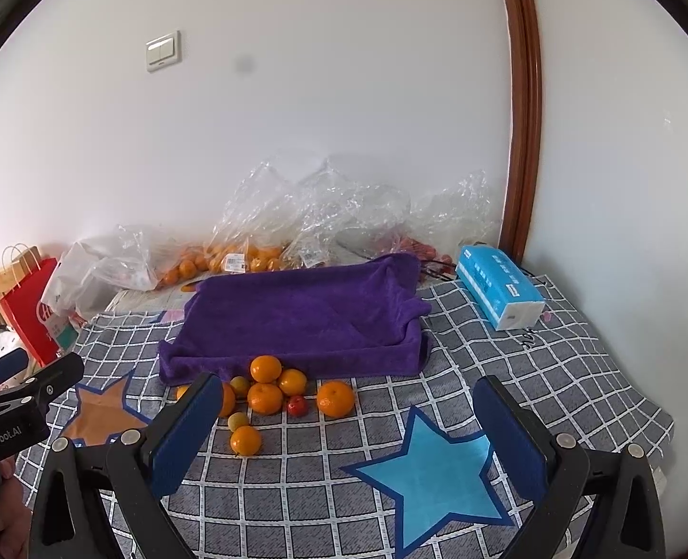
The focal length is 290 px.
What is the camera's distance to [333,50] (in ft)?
1.512

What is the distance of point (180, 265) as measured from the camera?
563 millimetres

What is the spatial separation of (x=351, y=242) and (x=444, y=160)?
0.293m

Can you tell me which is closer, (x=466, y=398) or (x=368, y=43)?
(x=466, y=398)

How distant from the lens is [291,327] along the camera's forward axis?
42.5 cm

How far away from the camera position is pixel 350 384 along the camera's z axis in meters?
0.338

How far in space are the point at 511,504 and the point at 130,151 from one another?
35.95 inches

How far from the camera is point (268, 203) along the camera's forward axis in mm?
558

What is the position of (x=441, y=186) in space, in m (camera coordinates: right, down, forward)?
(0.220, -0.212, 0.617)

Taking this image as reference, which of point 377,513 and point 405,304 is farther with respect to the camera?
point 405,304

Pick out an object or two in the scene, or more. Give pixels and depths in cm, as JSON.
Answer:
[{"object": "purple tray", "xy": [304, 315], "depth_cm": 44.5}, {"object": "checked cloth", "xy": [294, 501], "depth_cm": 20.9}, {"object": "oranges", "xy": [265, 398], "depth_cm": 29.5}]

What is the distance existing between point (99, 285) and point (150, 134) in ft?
1.275

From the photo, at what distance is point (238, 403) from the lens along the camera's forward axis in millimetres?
314

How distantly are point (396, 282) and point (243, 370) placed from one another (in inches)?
10.40

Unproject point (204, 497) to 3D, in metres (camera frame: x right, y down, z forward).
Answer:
(-0.138, 0.210, 0.203)

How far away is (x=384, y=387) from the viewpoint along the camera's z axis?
32.8 cm

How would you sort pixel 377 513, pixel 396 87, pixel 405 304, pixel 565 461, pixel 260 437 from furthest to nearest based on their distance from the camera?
pixel 396 87, pixel 405 304, pixel 260 437, pixel 377 513, pixel 565 461

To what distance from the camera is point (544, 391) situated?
11.27 inches
